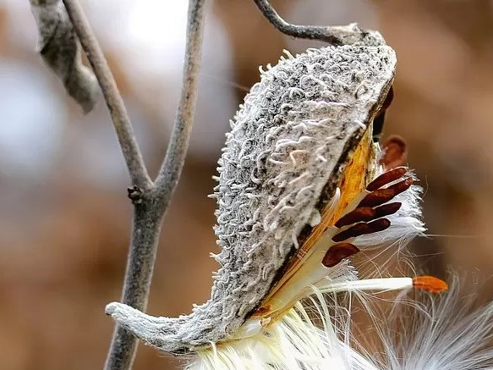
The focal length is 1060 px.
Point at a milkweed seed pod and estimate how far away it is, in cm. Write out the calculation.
Pixel: (279, 181)
Endpoints: (173, 353), (372, 34)
Apparent size = √((372 - 173)² + (353 - 34)²) = 376 px
Actual size ≈ 7.5 cm
Depth = focal length · actual size / apparent size = 1060 · 7.5 / 376 = 21.1 cm
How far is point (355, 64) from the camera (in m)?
0.209
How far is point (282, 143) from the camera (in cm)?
20.8
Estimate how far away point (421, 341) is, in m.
0.291
